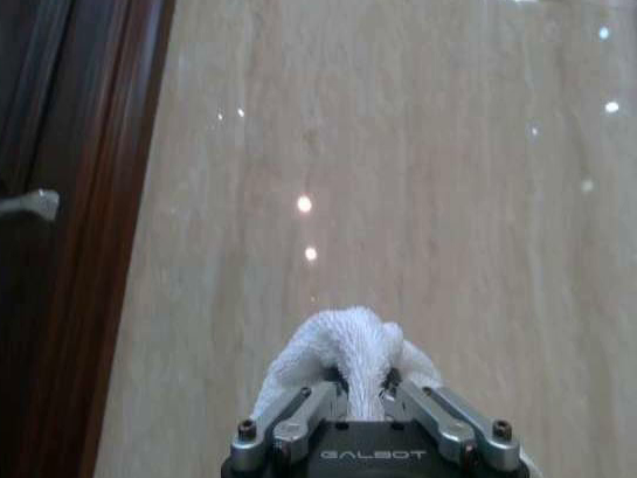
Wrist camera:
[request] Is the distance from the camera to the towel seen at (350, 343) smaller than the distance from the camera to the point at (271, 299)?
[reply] Yes.
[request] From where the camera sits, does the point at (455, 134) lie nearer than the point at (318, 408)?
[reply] No.
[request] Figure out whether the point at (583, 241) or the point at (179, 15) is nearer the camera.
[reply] The point at (583, 241).
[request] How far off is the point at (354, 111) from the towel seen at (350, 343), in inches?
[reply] 7.8 inches.
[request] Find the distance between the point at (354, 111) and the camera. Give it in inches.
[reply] 13.4 inches.
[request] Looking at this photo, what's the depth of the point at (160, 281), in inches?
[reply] 11.7 inches.
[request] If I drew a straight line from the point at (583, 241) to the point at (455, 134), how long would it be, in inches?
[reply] 4.9 inches.
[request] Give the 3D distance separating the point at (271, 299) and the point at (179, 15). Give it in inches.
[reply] 9.0 inches.
